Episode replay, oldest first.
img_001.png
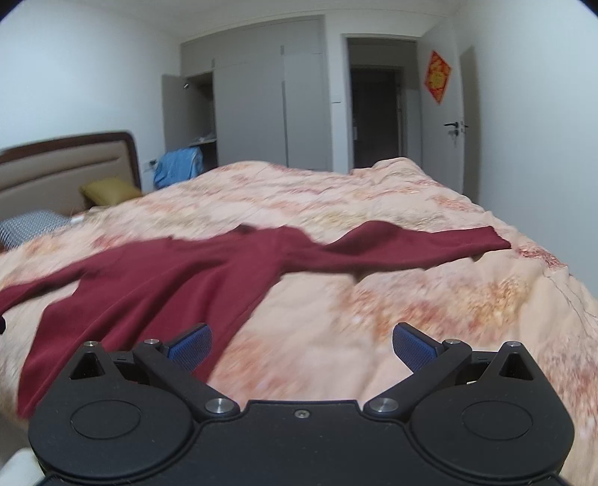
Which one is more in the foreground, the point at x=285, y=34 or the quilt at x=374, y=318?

quilt at x=374, y=318

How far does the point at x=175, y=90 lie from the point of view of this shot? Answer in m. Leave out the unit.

2.63

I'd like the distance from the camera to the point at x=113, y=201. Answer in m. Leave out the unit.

1.52

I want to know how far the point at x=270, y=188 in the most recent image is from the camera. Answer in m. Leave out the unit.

1.26

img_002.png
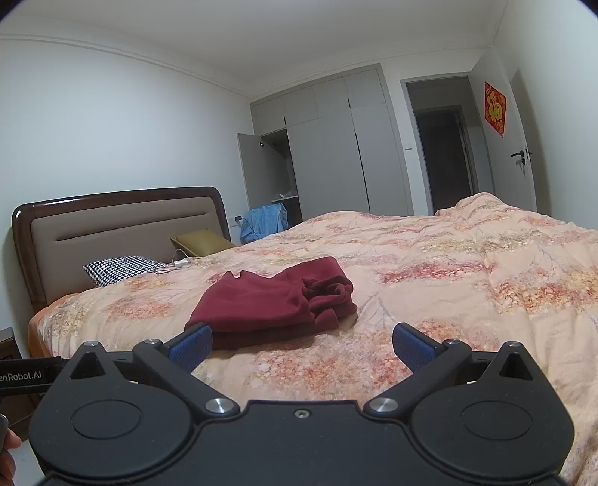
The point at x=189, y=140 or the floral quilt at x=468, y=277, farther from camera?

point at x=189, y=140

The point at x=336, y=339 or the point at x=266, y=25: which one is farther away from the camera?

point at x=266, y=25

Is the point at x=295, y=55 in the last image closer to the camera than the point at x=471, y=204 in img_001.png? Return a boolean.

False

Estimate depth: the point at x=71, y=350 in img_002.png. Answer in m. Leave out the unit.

0.43

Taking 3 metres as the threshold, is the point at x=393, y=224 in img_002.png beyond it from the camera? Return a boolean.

False

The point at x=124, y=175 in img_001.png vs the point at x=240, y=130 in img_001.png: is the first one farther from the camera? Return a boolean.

False

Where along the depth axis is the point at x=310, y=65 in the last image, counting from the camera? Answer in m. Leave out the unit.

2.92

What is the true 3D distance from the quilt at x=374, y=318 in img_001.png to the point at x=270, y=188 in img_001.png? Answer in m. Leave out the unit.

1.05

